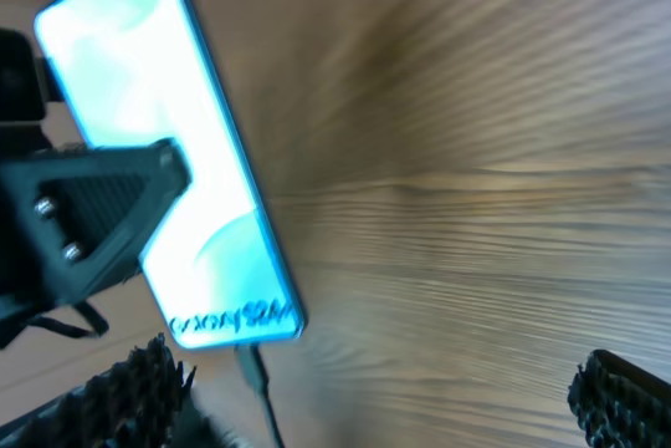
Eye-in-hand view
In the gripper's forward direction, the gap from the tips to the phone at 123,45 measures 9.3 centimetres.
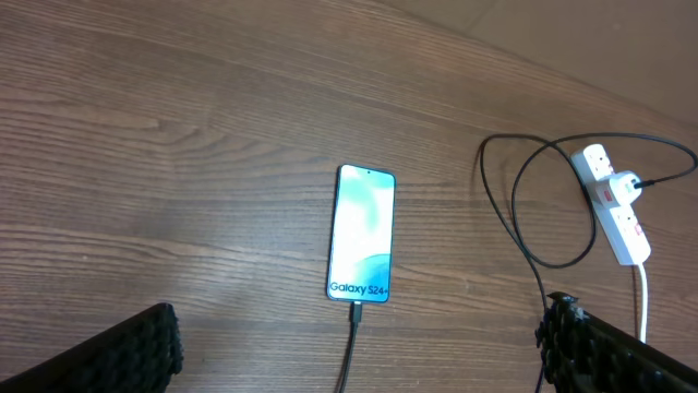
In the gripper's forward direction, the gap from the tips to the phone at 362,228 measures 29.0 centimetres.
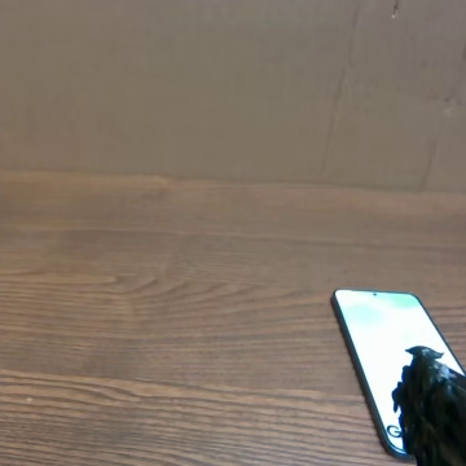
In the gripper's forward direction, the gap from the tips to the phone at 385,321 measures 21.1 centimetres.
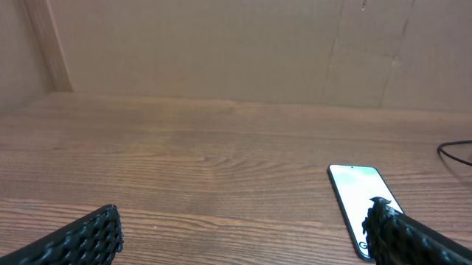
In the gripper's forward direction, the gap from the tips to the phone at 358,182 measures 21.1 centimetres.
